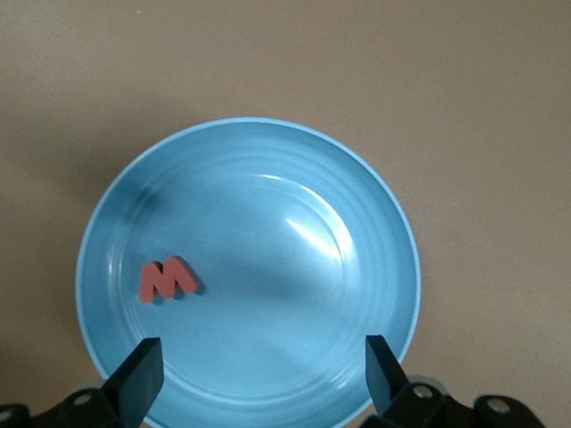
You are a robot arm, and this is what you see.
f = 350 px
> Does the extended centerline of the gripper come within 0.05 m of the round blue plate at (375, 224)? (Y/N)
N.
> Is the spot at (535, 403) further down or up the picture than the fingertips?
Down.
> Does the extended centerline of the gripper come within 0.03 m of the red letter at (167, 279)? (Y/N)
N.
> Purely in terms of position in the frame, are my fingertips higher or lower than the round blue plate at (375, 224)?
Lower.
